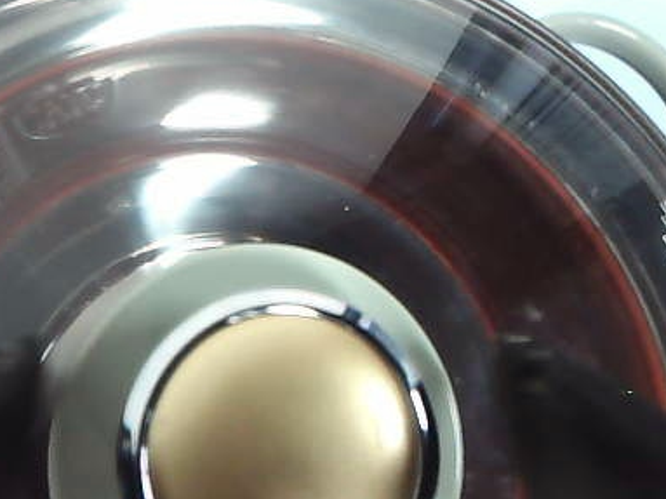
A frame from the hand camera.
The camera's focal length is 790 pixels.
The depth of the point at (138,223) is 0.181 metres.
From the point at (470,350) to the point at (126,397) it is 0.099 metres.
The point at (470,350) has a depth from the camera of 0.190 metres.
Given the point at (652,346) and the point at (91,355), the farther one from the lens is the point at (652,346).
Measured from the camera, the point at (126,397) is 0.112 metres away.
The point at (32,164) appears at a camera distance of 0.172 metres.
The depth of the point at (362,44) is 0.186 metres.
